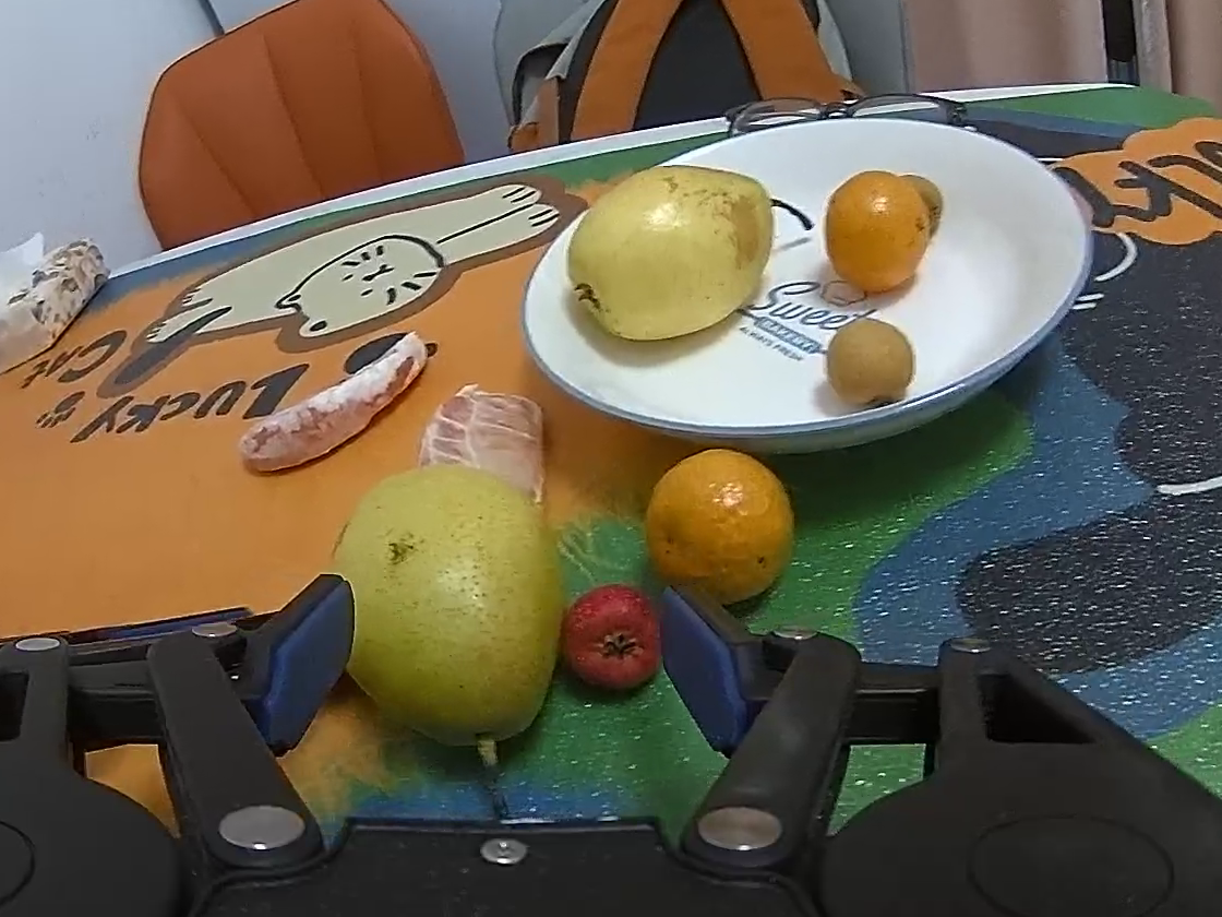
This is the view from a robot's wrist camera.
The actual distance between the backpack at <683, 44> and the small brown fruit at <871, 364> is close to 575 mm.
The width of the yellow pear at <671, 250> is 73 mm.
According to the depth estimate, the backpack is 699 mm from the camera.
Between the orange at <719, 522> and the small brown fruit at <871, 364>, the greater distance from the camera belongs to the small brown fruit.
